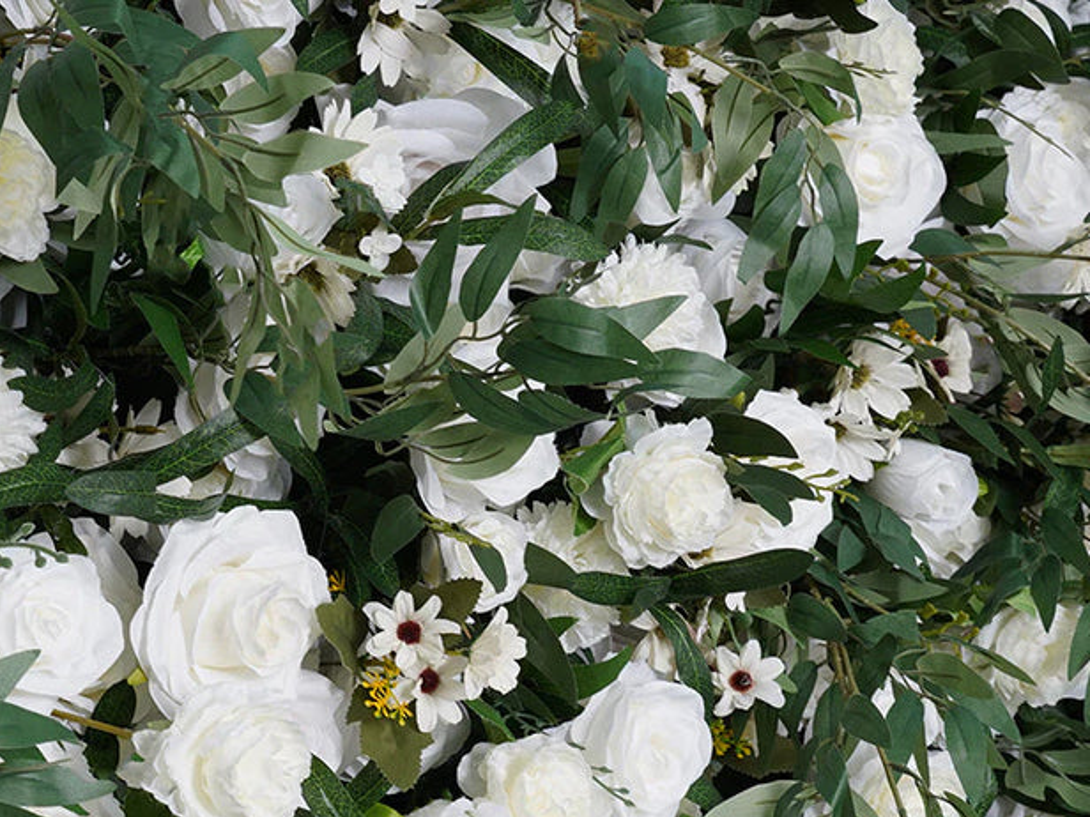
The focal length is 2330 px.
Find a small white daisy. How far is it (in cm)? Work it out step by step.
Position in the image: (745, 679)
Edge pixels: (715, 687), (782, 669)
Span in pixels = √((782 - 715)² + (687 - 669)²) = 69 px
Real span ≈ 4.1 cm
Depth = focal length · real span / span in pixels = 2330 · 4.1 / 69 = 138.4 cm
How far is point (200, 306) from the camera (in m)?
1.209
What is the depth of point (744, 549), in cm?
136.5
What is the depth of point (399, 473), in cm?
126.3
